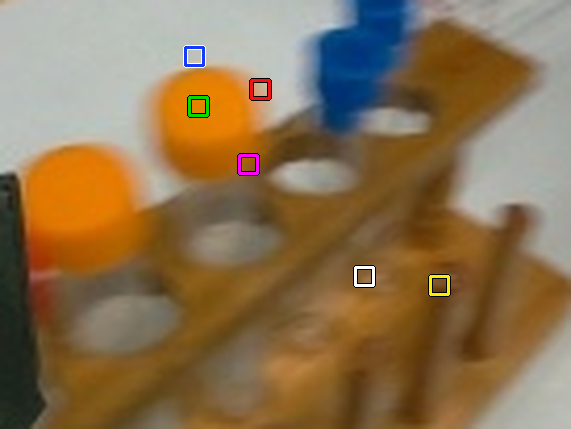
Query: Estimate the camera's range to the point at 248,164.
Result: 171mm, roughly.
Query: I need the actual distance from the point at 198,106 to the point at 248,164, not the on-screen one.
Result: approx 14mm
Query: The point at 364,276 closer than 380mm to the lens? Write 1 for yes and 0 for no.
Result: 1
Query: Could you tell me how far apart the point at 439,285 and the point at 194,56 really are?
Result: Just about 214mm.
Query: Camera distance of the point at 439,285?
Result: The camera is 210mm from the point at 439,285.
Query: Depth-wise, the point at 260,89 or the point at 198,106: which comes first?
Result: the point at 198,106
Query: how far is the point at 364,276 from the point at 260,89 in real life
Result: Approximately 122mm.
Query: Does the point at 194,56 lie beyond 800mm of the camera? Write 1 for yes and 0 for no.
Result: 0
